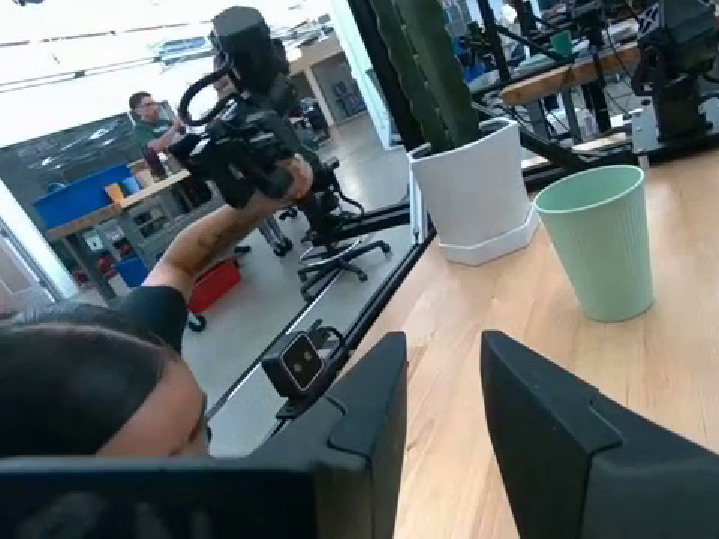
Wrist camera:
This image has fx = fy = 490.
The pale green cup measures 0.066 meters across.
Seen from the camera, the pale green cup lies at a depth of 0.333 meters.
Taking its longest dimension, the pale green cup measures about 0.123 meters.
